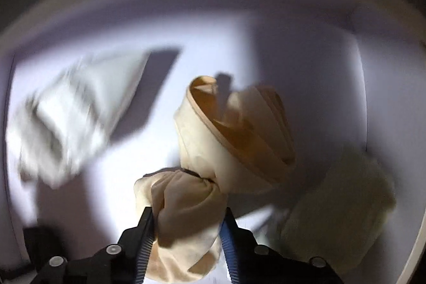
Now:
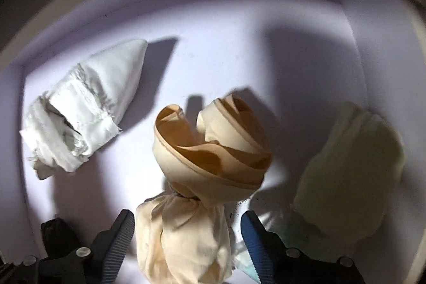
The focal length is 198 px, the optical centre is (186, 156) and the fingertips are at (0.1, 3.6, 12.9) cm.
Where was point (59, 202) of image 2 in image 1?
[43, 209]
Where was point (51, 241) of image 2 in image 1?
[38, 246]
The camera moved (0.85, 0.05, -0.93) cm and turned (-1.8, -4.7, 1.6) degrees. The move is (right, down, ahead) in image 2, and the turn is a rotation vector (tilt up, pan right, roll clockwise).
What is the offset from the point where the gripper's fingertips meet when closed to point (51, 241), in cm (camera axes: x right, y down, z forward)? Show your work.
In image 1: (38, 246)
Lens distortion: too large to triangulate
Depth ≈ 19.5 cm
Right of the camera ≈ -17.5 cm
Down from the camera ≈ 11.0 cm
From the fingertips = (right, down, depth) - fingertips = (-17.5, 11.0, 19.5) - (0.1, 3.6, 12.9) = (-17.6, 7.4, 6.6) cm
Would the fingertips close on that exact spot? no
